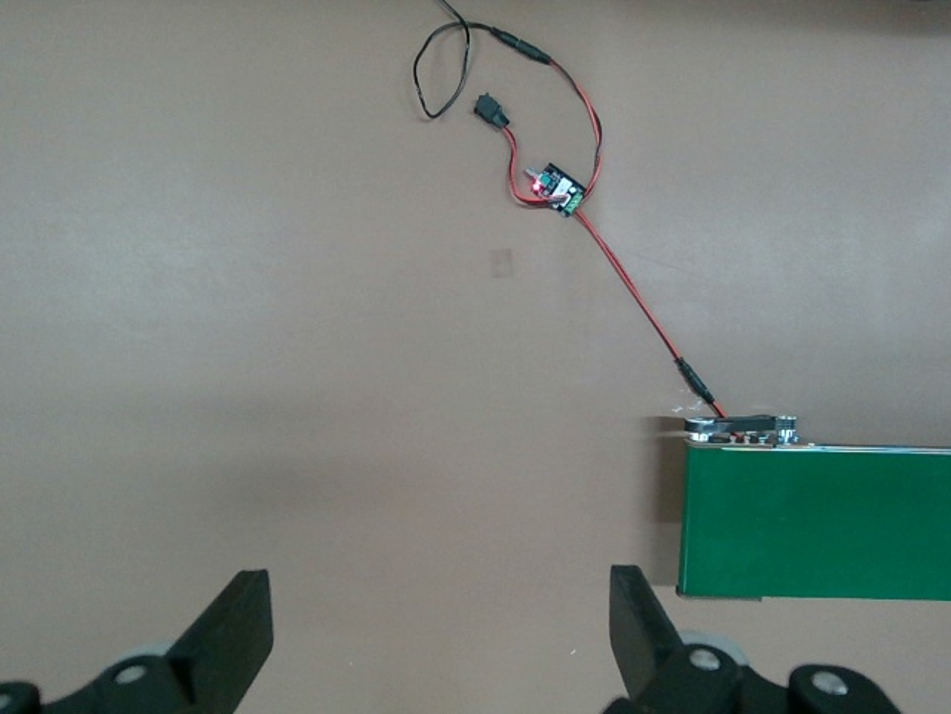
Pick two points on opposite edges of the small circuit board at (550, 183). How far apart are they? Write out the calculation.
True size ≈ 6.2 cm
Endpoints: (530, 169), (578, 204)
Size in the image = √((578 - 530)² + (204 - 169)²) = 59 px
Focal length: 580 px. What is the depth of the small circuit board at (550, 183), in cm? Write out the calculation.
Depth = focal length · true size / size in the image = 580 · 6.2 / 59 = 60.9 cm
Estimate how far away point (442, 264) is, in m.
0.606
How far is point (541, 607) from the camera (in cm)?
63.7
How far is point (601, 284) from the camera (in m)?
0.608
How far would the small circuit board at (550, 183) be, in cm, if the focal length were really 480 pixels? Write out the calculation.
Depth = focal length · true size / size in the image = 480 · 6.2 / 59 = 50.4 cm
